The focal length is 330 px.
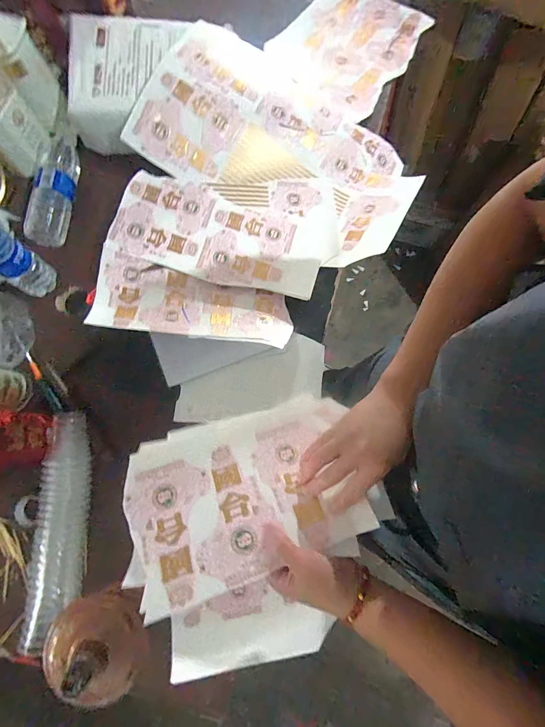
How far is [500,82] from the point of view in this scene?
87.4 cm

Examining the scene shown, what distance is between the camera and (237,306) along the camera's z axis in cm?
57.3

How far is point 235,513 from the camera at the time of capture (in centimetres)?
38.0

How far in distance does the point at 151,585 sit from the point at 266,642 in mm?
252

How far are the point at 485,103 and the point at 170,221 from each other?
0.980 m

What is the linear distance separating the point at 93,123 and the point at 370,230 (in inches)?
19.91

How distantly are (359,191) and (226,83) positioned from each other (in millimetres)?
304

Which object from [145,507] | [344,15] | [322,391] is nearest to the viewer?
[145,507]

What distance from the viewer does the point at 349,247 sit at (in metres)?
0.606

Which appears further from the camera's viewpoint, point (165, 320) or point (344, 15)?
point (344, 15)

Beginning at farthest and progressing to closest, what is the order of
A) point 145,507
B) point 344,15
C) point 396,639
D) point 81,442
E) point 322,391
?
1. point 344,15
2. point 322,391
3. point 81,442
4. point 145,507
5. point 396,639

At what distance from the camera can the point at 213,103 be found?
1.849ft

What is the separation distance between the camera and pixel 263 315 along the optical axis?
57.2 cm

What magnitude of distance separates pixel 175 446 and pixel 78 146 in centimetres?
56.7

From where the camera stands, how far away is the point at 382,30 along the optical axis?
73.9cm

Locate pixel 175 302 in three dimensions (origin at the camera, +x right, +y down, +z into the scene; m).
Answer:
(-0.164, -0.103, 0.557)

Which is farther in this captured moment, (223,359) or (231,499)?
(223,359)

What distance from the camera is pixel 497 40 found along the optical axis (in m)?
0.787

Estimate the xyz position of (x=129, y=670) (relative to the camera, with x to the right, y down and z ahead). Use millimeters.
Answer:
(-182, 391, 420)

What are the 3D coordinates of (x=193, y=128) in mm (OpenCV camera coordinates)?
(-136, -403, 565)

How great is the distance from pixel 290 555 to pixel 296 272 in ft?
1.425

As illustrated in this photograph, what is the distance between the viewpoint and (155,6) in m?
0.688

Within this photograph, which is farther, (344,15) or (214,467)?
(344,15)
